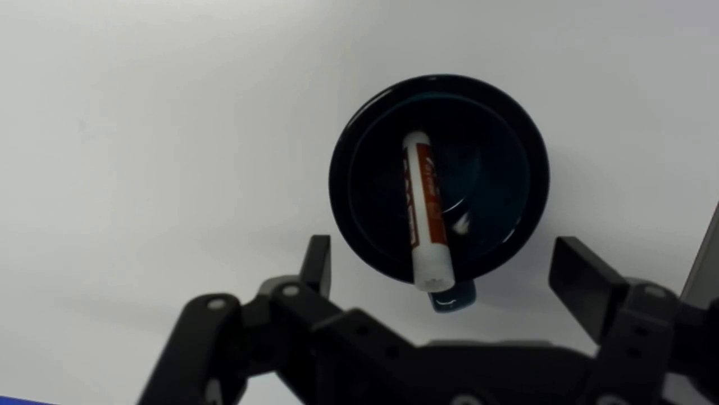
- Based on this photo, what's the distance between the marker at (426, 208) and point (500, 55)? A rough figure will do.
- 13 cm
- From this vantage point, how far off is point (643, 349)? A rough figure will do.
- 9 cm
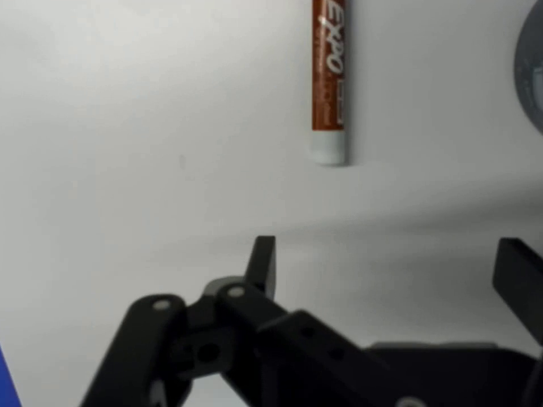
- Based on this photo, what's the distance between point (462, 274) and the EXPO marker at (328, 81)? A rough figure will do.
- 13 cm
- From this vantage point, how far off is the EXPO marker at (328, 81)? A rough figure will do.
- 21 cm
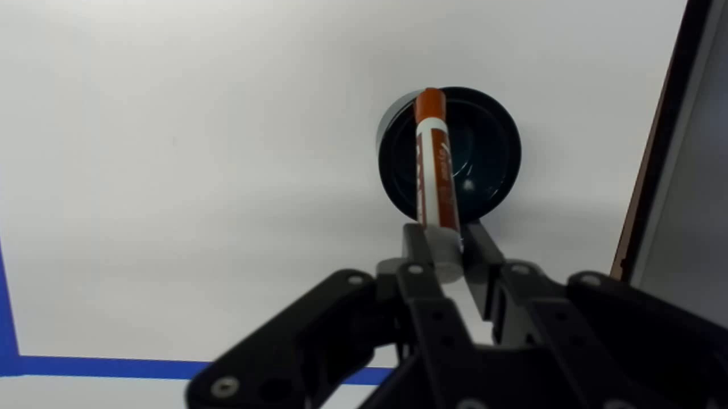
- Based on this photo, what's the distance between point (349, 299) and the marker at (435, 171)? A rough figure will do.
- 10 cm
- From this vantage point, how far off is the marker at (435, 171)? A rough figure will do.
- 20 cm
